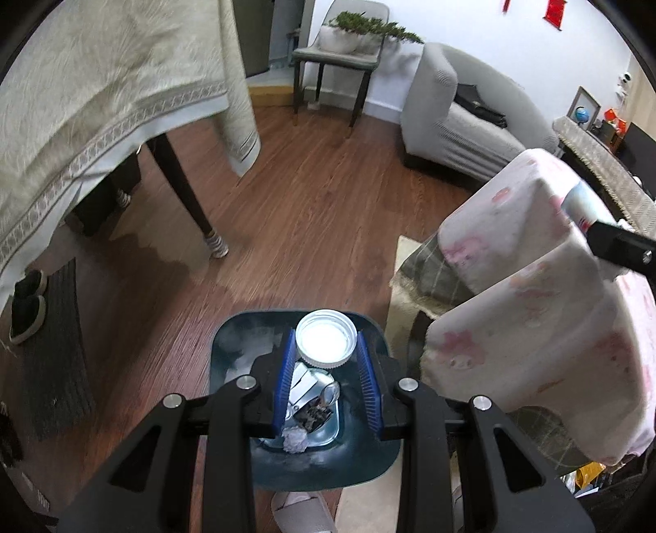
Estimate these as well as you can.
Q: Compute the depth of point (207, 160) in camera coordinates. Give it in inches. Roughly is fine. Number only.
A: 36
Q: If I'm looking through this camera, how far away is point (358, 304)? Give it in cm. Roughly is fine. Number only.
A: 66
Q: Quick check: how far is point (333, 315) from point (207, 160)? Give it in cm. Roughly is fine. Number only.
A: 107
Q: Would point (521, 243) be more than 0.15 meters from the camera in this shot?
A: Yes.
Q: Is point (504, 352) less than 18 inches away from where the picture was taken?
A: Yes.
